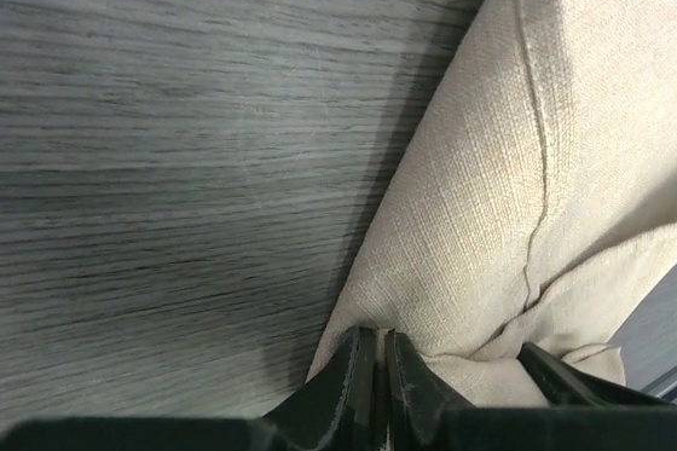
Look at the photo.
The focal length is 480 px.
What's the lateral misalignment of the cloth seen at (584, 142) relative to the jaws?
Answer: 79 millimetres to the right
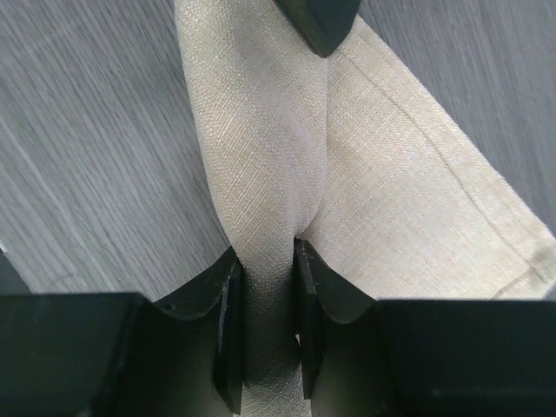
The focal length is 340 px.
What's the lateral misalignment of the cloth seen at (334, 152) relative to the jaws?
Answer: 27 millimetres to the right
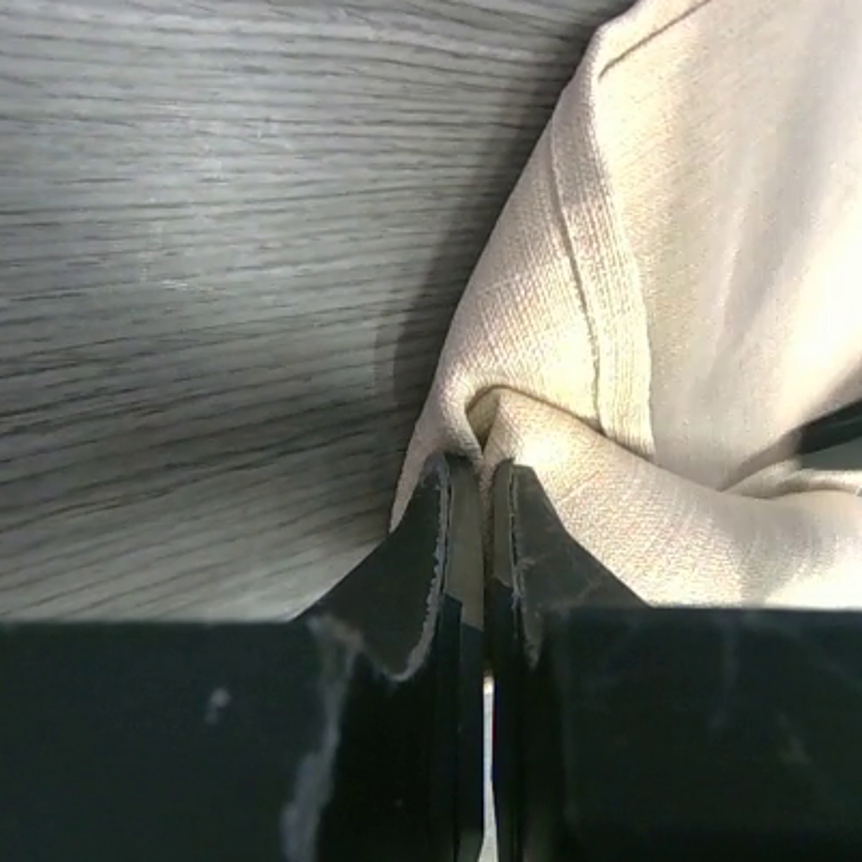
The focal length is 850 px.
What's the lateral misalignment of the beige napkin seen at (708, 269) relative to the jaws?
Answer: 52 millimetres to the right
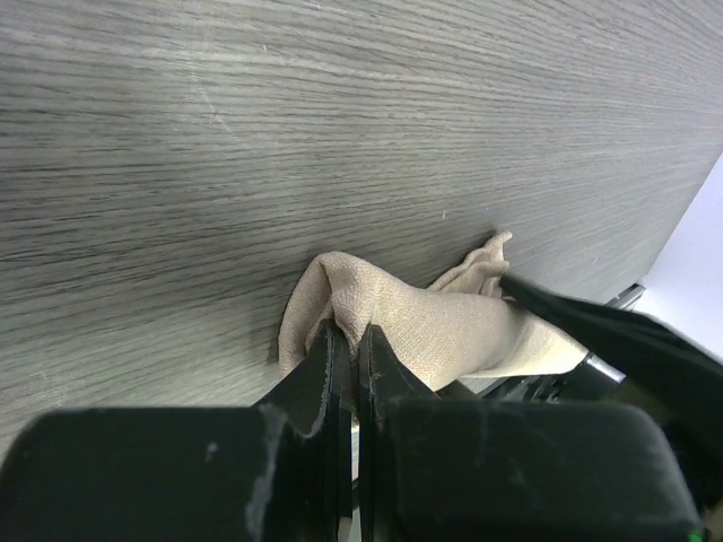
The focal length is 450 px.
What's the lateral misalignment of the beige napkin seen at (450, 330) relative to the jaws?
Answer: 39 millimetres to the right
